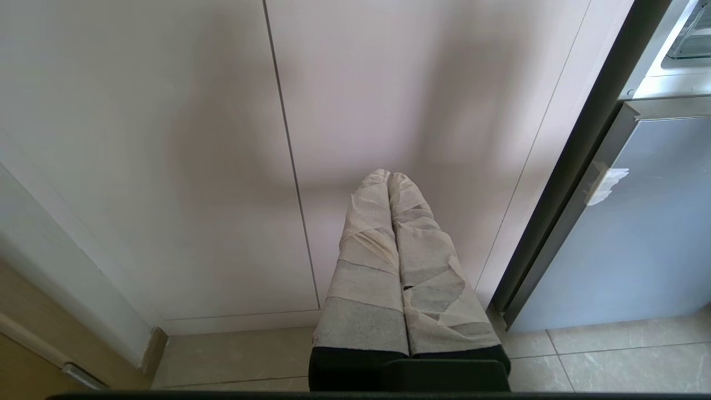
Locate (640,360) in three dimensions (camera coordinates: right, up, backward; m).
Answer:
(0.857, -0.471, -1.071)

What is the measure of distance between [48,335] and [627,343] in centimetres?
148.7

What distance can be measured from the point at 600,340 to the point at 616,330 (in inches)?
2.92

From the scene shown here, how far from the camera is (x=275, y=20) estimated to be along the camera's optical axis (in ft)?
1.662

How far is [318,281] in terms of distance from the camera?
0.971 meters

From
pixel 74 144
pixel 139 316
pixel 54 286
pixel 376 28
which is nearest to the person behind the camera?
pixel 376 28

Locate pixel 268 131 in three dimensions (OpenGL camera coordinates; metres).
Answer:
(-0.142, 0.119, -0.631)

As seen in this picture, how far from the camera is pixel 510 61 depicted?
0.576 metres

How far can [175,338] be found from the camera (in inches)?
44.14

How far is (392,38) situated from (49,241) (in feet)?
2.429

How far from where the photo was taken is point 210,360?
107.9cm

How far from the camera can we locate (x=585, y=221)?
746 millimetres

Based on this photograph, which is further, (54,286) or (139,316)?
(139,316)

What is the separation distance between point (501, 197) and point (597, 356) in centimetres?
68.2

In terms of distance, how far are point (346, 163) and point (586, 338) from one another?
0.980 meters

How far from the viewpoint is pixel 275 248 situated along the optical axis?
33.80 inches

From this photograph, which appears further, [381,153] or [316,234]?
[316,234]

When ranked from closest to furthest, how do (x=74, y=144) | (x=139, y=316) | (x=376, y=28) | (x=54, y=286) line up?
(x=376, y=28) → (x=74, y=144) → (x=54, y=286) → (x=139, y=316)

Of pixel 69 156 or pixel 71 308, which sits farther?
pixel 71 308

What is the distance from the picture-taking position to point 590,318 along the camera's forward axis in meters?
1.082

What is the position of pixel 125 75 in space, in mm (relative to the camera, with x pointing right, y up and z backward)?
(-331, 185, -543)

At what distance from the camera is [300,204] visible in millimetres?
763

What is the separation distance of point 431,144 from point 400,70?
0.161 meters
